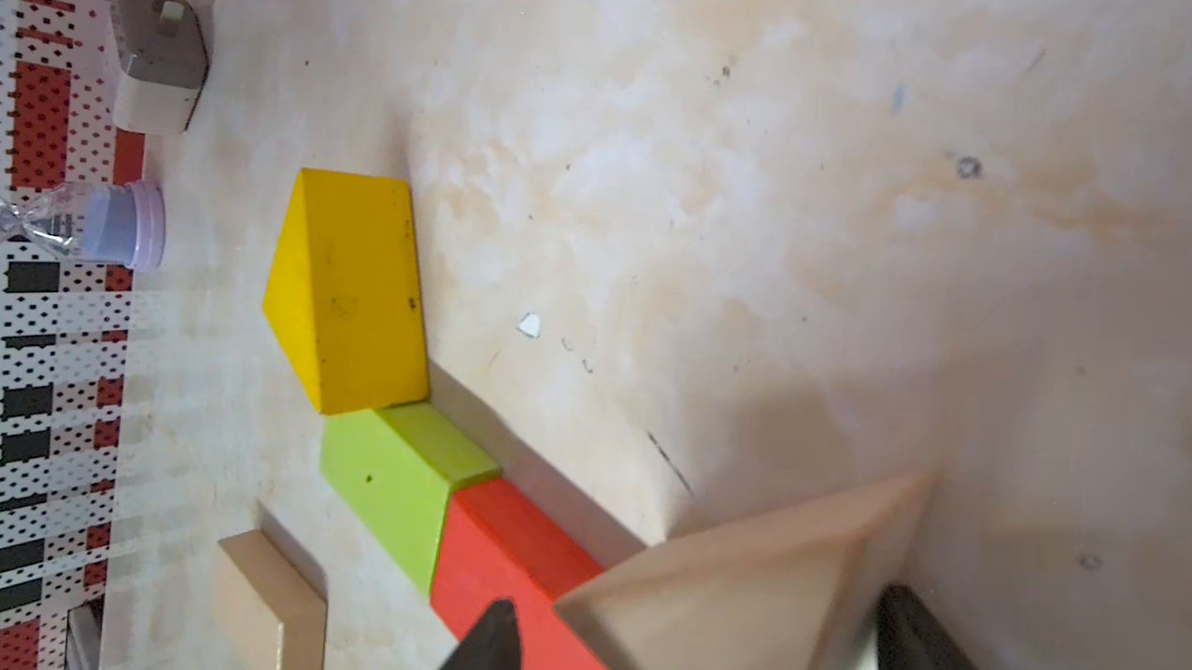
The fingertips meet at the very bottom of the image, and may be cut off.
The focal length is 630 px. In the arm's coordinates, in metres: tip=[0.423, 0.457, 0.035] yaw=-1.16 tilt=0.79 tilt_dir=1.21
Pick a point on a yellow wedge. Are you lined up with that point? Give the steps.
Yellow wedge: at (352, 290)
Where the gripper would land if lowered vertically: (757, 599)
Offset right in the picture ≈ -0.106 m
Offset up in the picture ≈ 0.053 m
Picture right, in the arm's axes = (cos(yaw), sin(yaw)) = (cos(-1.16), sin(-1.16)) = (0.399, -0.917)
Picture up, in the arm's axes = (-sin(yaw), cos(yaw)) = (0.917, 0.399)
Move = offset right × picture right + offset up × picture up = -0.106 × (0.399, -0.917) + 0.053 × (0.917, 0.399) = (0.006, 0.118) m
Goal = tip + move = (0.423, 0.457) + (0.006, 0.118) = (0.429, 0.575) m
Length of the move = √(0.006² + 0.118²) = 0.118 m
Lined up (within 0.02 m)? 0.118 ≥ 0.02, so no
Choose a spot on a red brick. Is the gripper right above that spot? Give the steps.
Red brick: at (521, 560)
Where the gripper would land if lowered vertically: (757, 599)
Offset right in the picture ≈ -0.048 m
Offset up in the picture ≈ 0.000 m
Picture right, in the arm's axes = (cos(yaw), sin(yaw)) = (cos(-1.16), sin(-1.16)) = (0.399, -0.917)
Picture up, in the arm's axes = (-sin(yaw), cos(yaw)) = (0.917, 0.399)
Move = offset right × picture right + offset up × picture up = -0.048 × (0.399, -0.917) + 0.000 × (0.917, 0.399) = (-0.019, 0.044) m
Goal = tip + move = (0.423, 0.457) + (-0.019, 0.044) = (0.404, 0.501) m
Length of the move = √((-0.019)² + 0.044²) = 0.048 m
Lined up (within 0.02 m)? 0.048 ≥ 0.02, so no
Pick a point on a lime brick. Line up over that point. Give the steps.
Lime brick: at (395, 482)
Where the gripper would land if lowered vertically: (757, 599)
Offset right in the picture ≈ -0.094 m
Offset up in the picture ≈ 0.008 m
Picture right, in the arm's axes = (cos(yaw), sin(yaw)) = (cos(-1.16), sin(-1.16)) = (0.399, -0.917)
Picture up, in the arm's axes = (-sin(yaw), cos(yaw)) = (0.917, 0.399)
Move = offset right × picture right + offset up × picture up = -0.094 × (0.399, -0.917) + 0.008 × (0.917, 0.399) = (-0.030, 0.089) m
Goal = tip + move = (0.423, 0.457) + (-0.030, 0.089) = (0.393, 0.546) m
Length of the move = √((-0.030)² + 0.089²) = 0.094 m
Lined up before the move (within 0.02 m)? 0.094 ≥ 0.02, so no
